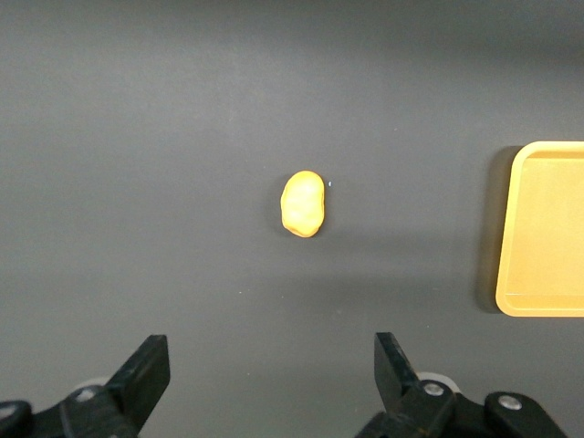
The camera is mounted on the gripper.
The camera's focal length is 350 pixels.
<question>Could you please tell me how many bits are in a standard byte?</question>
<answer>Eight bits</answer>
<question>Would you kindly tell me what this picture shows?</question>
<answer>It shows a small, rounded yellow object on a plain grey surface, with part of a yellow tray at the right and two black gripper fingers at the bottom.</answer>
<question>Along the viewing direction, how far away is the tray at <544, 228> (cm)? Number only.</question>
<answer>53.9</answer>
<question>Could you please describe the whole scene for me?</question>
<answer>A smooth grey surface fills the view, with a small, irregular yellow lump lying near the middle. A shallow yellow tray with rounded corners is cut off by the right edge. Two black gripper fingers reach in from the bottom corners.</answer>
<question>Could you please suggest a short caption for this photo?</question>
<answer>Yellow lump and tray on grey</answer>
